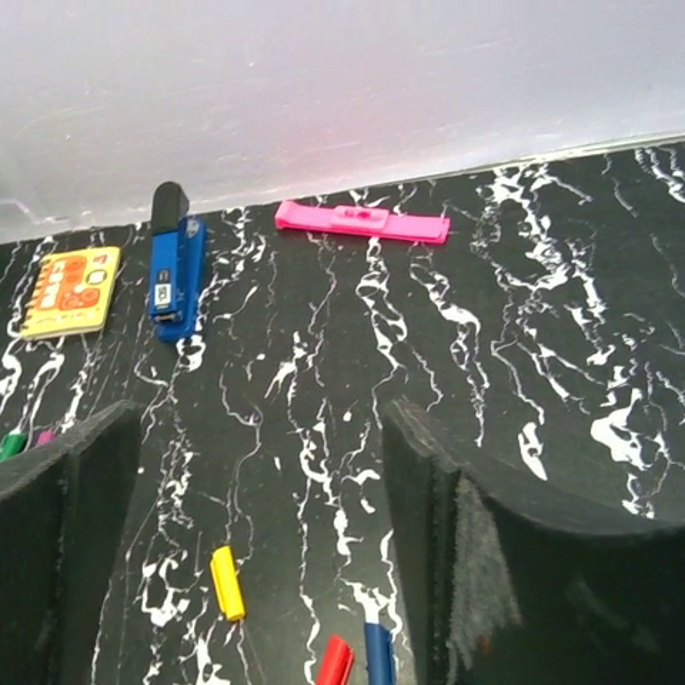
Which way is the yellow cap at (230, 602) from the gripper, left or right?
left
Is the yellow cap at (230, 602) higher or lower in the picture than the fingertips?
lower
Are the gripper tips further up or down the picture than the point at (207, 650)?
up
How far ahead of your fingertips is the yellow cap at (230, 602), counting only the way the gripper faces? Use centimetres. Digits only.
1.2
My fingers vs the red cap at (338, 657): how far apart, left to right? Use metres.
right: 0.034
